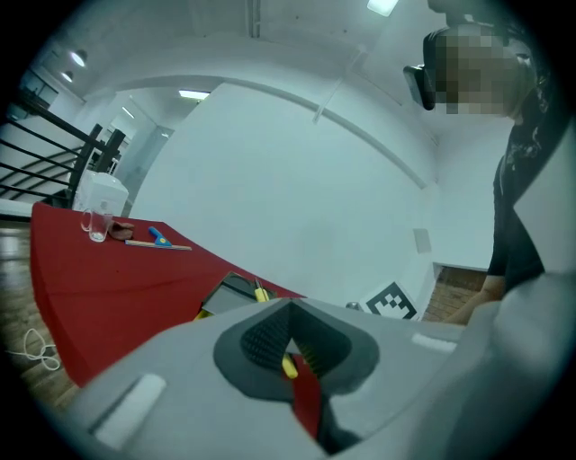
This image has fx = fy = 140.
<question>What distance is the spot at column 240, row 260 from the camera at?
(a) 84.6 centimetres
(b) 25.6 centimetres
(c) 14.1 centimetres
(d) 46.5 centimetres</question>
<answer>a</answer>
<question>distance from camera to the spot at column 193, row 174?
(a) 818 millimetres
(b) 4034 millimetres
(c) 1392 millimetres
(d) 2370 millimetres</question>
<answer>a</answer>
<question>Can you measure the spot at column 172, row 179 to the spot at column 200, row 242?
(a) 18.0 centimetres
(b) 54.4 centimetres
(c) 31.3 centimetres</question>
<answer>b</answer>
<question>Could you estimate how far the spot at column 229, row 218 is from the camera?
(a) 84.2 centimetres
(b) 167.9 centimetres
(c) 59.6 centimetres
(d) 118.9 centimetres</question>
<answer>a</answer>
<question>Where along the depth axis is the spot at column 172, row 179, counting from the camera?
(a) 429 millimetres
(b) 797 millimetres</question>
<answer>b</answer>
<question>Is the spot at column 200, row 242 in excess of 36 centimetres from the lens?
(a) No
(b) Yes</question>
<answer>b</answer>
